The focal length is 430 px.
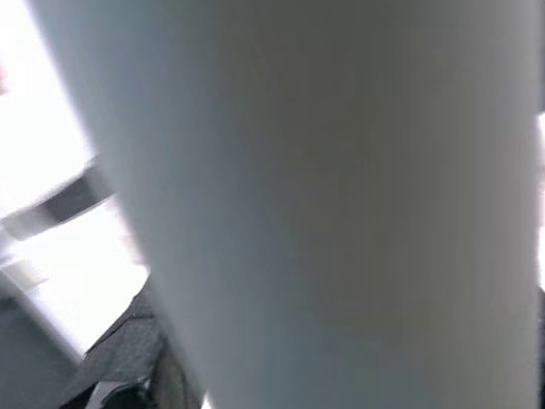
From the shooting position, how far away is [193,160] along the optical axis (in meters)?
0.050

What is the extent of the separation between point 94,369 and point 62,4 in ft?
0.164

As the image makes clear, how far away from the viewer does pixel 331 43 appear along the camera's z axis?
0.044 m

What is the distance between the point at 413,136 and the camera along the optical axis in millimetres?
47

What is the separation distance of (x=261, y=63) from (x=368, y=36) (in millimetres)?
11

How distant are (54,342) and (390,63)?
0.313 m

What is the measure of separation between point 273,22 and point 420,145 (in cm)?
2.0

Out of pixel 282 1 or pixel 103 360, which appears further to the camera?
pixel 103 360

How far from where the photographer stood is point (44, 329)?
1.010 ft

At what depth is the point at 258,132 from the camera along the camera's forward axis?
0.047 metres

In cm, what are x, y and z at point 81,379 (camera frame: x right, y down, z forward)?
(-2.8, 2.6, 6.4)

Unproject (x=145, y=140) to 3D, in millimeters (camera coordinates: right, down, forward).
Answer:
(-15, -8, 52)

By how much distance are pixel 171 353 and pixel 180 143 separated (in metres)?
0.035

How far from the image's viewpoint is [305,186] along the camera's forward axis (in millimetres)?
49

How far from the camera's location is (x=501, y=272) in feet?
0.174

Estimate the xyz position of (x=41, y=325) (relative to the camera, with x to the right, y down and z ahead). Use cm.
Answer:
(-16.6, 8.7, 31.3)

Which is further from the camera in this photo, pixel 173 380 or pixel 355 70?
pixel 173 380

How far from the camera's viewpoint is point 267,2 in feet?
0.140

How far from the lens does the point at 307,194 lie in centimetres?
4.9
